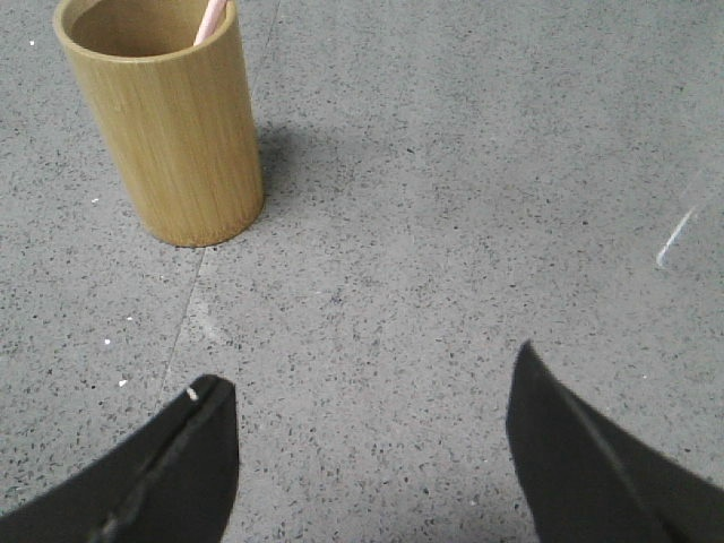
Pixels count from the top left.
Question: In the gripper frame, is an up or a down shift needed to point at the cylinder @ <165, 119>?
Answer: up

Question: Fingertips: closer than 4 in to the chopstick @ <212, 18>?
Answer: no

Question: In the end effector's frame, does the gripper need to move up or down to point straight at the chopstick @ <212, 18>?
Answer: up

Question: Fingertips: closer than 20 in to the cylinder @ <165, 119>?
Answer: yes

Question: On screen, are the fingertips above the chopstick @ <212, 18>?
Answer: no

